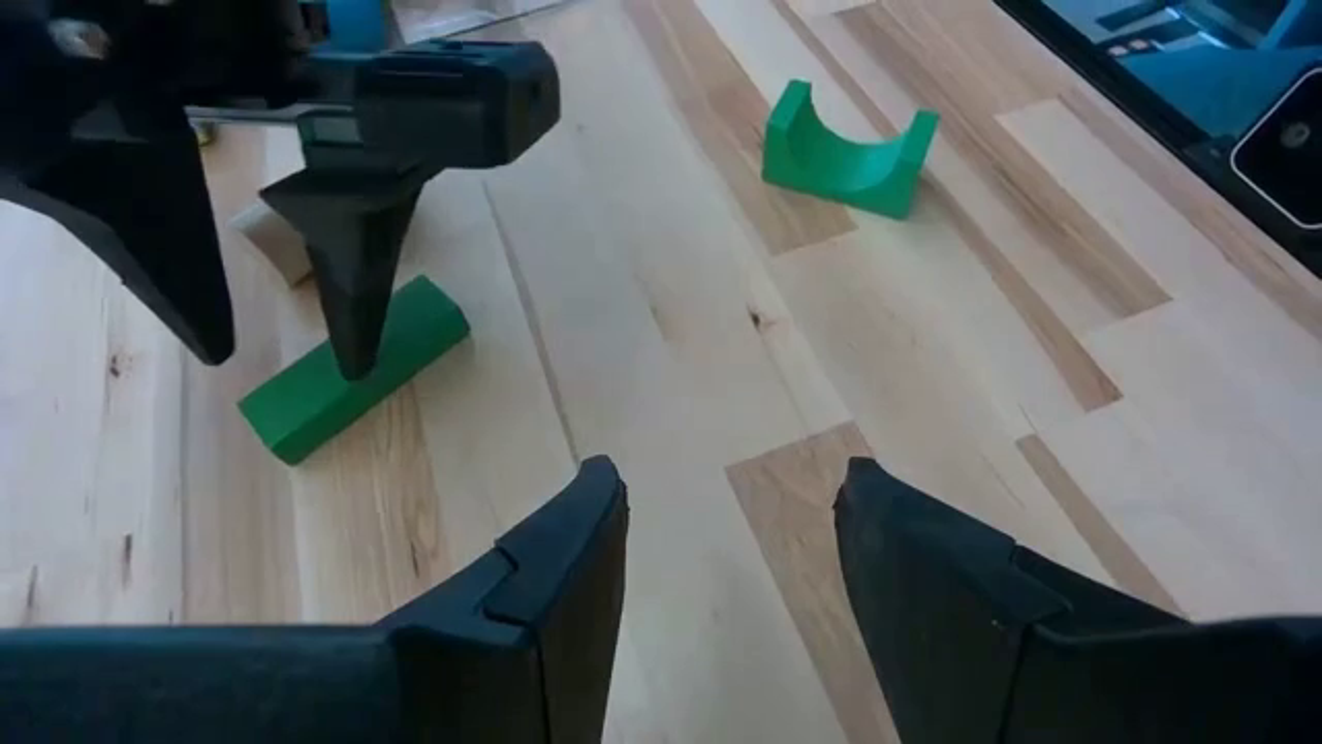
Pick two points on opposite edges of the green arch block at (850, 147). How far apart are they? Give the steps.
True size ≈ 5.9 cm
Edge pixels: (768, 124), (921, 167)
Apparent size = √((921 − 768)² + (167 − 124)²) = 159 px
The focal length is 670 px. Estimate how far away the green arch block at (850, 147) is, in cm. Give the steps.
Distance from the camera = focal length × true size / apparent size = 670 × 5.9 / 159 = 24.9 cm
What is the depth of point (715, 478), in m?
0.209
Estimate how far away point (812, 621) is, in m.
0.186
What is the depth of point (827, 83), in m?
0.308
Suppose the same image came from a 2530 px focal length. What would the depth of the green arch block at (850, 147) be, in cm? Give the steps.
Distance from the camera = focal length × true size / apparent size = 2530 × 5.9 / 159 = 93.9 cm
